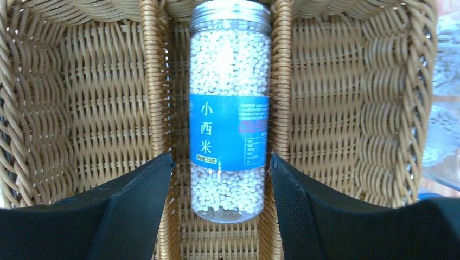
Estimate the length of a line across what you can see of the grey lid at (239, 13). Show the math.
Real span ≈ 5.2 cm
Opposite edges: (192, 15), (269, 12)
Span in the image = √((269 - 192)² + (15 - 12)²) = 77 px
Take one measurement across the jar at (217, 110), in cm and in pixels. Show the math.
Real span ≈ 5.5 cm
Opposite edges: (189, 110), (268, 112)
Span in the image = √((268 - 189)² + (112 - 110)²) = 79 px
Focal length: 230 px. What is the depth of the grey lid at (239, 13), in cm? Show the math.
Depth = focal length × real span / span in the image = 230 × 5.2 / 77 = 15.5 cm
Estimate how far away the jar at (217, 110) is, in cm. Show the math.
Depth = focal length × real span / span in the image = 230 × 5.5 / 79 = 16.0 cm
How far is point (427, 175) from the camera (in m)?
0.178
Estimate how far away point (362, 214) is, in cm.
4.4
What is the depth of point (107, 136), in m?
0.207
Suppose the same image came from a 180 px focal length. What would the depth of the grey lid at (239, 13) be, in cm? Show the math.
Depth = focal length × real span / span in the image = 180 × 5.2 / 77 = 12.2 cm
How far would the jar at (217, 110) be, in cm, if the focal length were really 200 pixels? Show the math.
Depth = focal length × real span / span in the image = 200 × 5.5 / 79 = 13.9 cm
